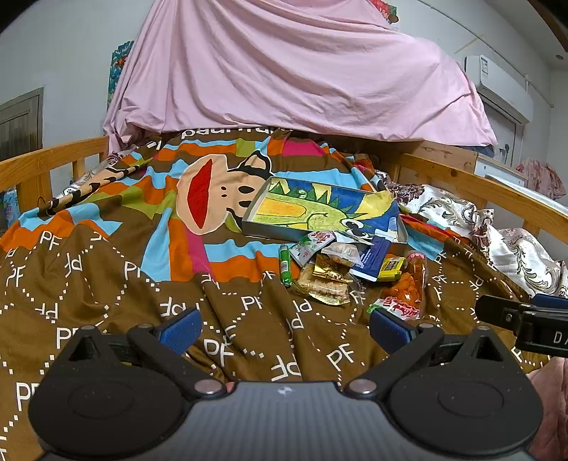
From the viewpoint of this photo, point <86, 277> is 23.7 cm away.
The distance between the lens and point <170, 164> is 64.8 cm.
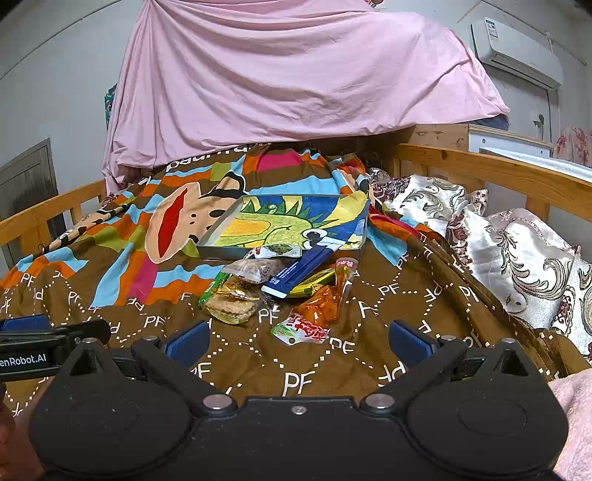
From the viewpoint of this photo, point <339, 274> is 37.6 cm away.
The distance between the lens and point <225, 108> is 89.8 cm.
